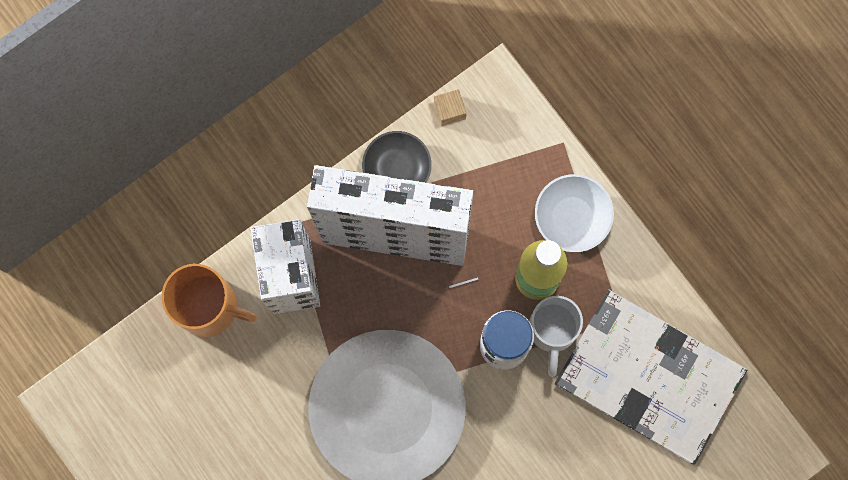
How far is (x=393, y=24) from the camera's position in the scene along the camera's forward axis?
2991 millimetres

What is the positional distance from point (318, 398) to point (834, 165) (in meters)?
1.221

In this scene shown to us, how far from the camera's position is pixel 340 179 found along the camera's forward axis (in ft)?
6.386

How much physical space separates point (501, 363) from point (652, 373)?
0.219 meters

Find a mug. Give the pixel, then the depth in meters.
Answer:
[201,301], 2.207 meters

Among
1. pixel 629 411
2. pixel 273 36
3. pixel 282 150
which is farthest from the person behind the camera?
pixel 282 150

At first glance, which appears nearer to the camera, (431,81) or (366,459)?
(366,459)

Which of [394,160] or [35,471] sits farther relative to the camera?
[35,471]

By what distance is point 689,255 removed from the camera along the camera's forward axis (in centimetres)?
291.9

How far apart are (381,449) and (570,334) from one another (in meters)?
0.297

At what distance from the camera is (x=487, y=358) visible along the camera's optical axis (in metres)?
2.137

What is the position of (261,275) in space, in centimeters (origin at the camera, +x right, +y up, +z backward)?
(-20.4, -4.5, -204.5)

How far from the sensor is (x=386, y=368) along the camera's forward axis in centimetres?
218.9

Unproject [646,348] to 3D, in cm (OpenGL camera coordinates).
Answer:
(29.8, -14.5, -217.7)

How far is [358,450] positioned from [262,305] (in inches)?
9.30

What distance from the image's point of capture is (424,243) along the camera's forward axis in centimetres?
207.1

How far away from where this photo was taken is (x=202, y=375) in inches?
86.43

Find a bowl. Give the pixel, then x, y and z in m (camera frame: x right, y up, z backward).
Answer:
[574, 212], at (0.205, 0.038, -2.220)

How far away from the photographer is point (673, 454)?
217.2 cm
